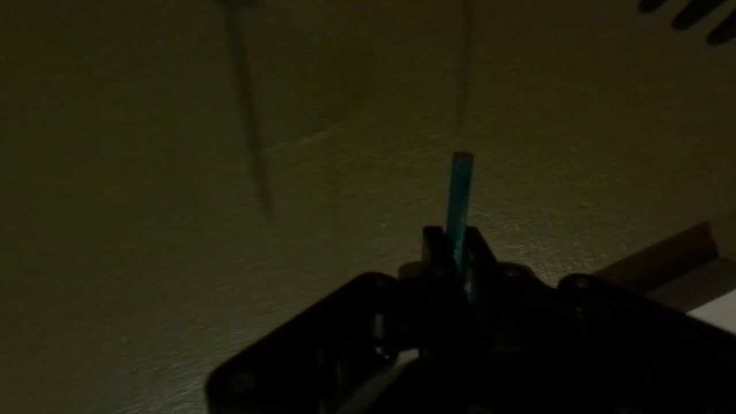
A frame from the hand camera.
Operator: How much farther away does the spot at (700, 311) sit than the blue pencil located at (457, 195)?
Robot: 16.1 cm
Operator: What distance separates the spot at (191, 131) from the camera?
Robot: 28.6 cm
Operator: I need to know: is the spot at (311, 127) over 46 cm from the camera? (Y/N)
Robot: N
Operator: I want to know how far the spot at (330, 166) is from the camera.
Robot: 30.1 cm
